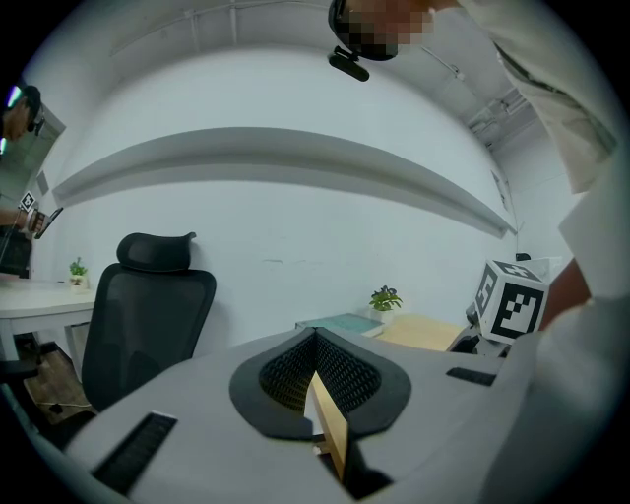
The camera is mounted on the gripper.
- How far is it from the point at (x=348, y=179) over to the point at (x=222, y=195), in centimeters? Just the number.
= 58.2
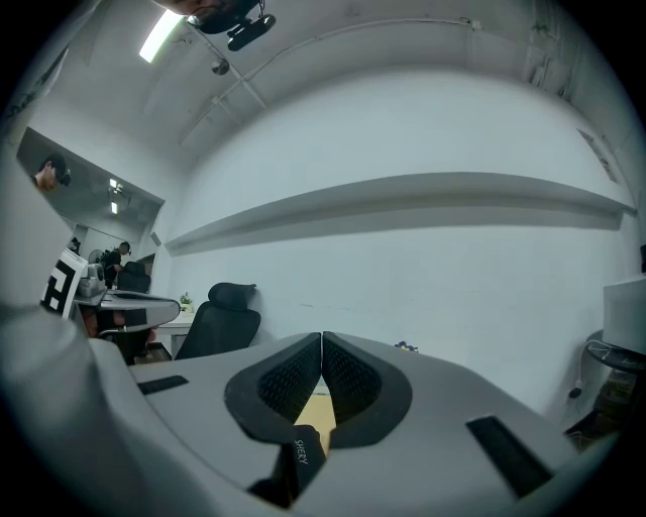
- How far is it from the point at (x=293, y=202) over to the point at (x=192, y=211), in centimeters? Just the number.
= 131.5
